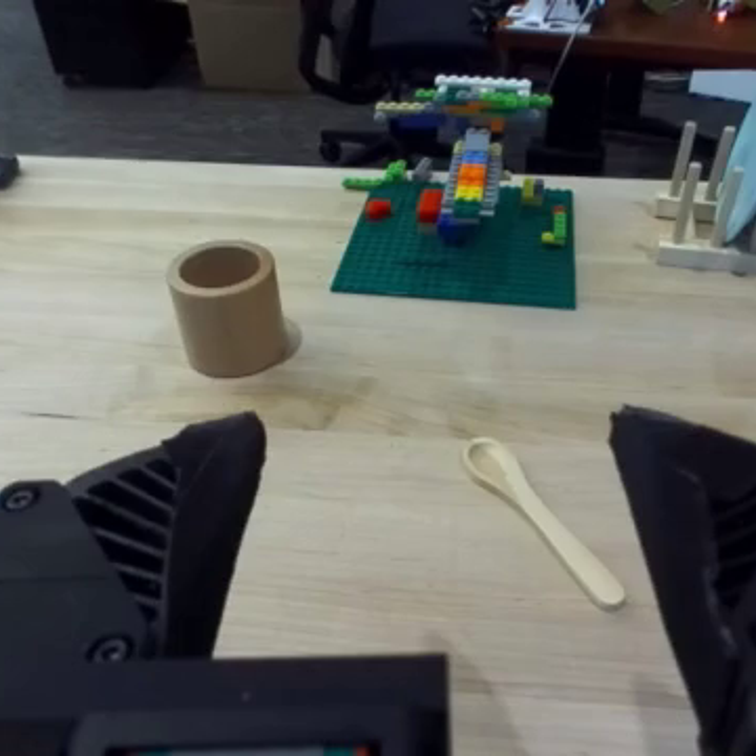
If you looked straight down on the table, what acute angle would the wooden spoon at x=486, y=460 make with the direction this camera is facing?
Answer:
26°.
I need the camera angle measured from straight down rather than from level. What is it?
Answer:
50°.
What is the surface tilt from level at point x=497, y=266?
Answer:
1°.
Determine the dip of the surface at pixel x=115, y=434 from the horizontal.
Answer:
0°.
